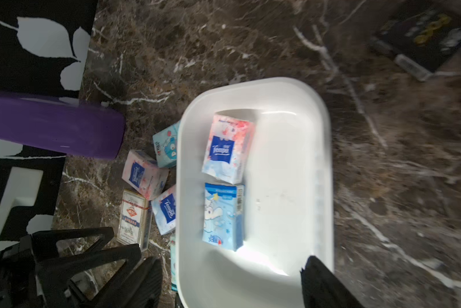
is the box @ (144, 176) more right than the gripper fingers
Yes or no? No.
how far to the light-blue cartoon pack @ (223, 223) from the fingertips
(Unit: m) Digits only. 0.15
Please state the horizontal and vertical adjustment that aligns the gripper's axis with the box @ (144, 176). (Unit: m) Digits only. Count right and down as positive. (-0.14, 0.08)
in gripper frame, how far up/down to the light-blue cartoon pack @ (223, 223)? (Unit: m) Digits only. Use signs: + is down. 0.09
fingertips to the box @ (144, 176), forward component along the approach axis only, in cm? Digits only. 19
